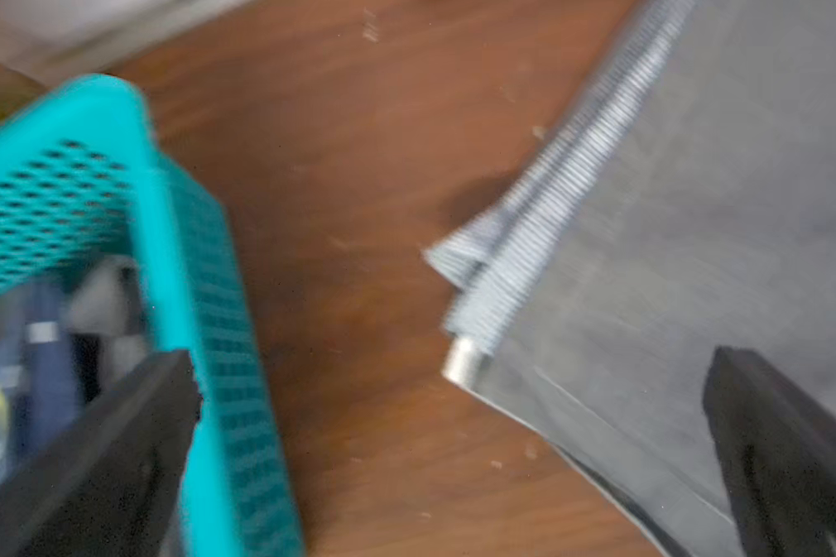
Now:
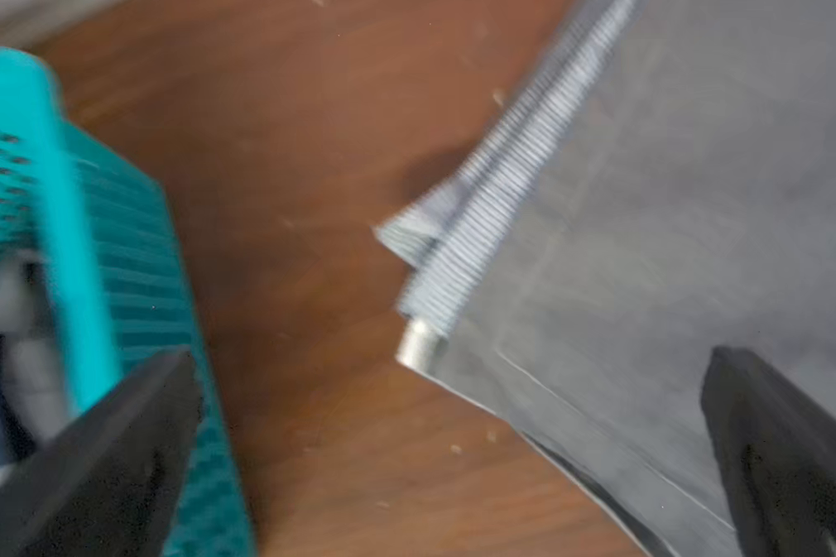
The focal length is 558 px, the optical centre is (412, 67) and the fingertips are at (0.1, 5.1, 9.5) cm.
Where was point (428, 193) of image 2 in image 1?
[474, 219]
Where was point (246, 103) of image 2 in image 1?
[301, 129]
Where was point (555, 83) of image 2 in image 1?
[594, 120]
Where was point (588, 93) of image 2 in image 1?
[626, 130]
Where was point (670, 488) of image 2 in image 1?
[703, 506]
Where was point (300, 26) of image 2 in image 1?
[353, 60]
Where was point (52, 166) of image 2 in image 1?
[143, 181]
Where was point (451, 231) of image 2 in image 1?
[496, 255]
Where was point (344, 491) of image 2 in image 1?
[389, 500]
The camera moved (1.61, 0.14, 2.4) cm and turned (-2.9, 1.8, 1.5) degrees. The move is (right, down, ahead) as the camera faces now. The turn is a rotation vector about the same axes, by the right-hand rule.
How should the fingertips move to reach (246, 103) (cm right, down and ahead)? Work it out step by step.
In image 1: (301, 129)
Lens distortion: small
Corrected for the turn = (301, 129) rotated by (2.9, -1.8, -1.5) degrees = (284, 104)
Disparity in x = 284 − 246 = 38 px
Pixels from centre = 284 − 412 = -128 px
Depth = (focal length × move right − pixels from centre × move ahead) ÷ disparity = (558 × 1.61 − (-128) × 2.4) ÷ 38 = (898.38 − (-307.2)) ÷ 38 = 1205.58 ÷ 38 = 31.7 cm
Right of the camera = (x − centre x) × depth ÷ focal length = (246 − 412) × 31.7 ÷ 558 = -9.4 cm
Down from the camera = (y − centre y) × depth ÷ focal length = (103 − 67) × 31.7 ÷ 558 = 2.0 cm
Offset = (right, down, depth) − fingertips = (-9.4, 2.0, 31.7) − (0.1, 5.1, 9.5) = (-9.5, -3.1, 22.2) cm
Between the fingers? no
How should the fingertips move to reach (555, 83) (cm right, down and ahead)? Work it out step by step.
In image 1: (594, 120)
Lens distortion: small
Corrected for the turn = (594, 120) rotated by (2.9, -1.8, -1.5) degrees = (575, 87)
Disparity in x = 575 − 555 = 20 px
Pixels from centre = 575 − 412 = 163 px
Depth = (focal length × move right − pixels from centre × move ahead) ÷ disparity = (558 × 1.61 − 163 × 2.4) ÷ 20 = (898.38 − 391.2) ÷ 20 = 507.18 ÷ 20 = 25.4 cm
Right of the camera = (x − centre x) × depth ÷ focal length = (555 − 412) × 25.4 ÷ 558 = 6.5 cm
Down from the camera = (y − centre y) × depth ÷ focal length = (83 − 67) × 25.4 ÷ 558 = 0.7 cm
Offset = (right, down, depth) − fingertips = (6.5, 0.7, 25.4) − (0.1, 5.1, 9.5) = (6.4, -4.4, 15.9) cm
Between the fingers? no
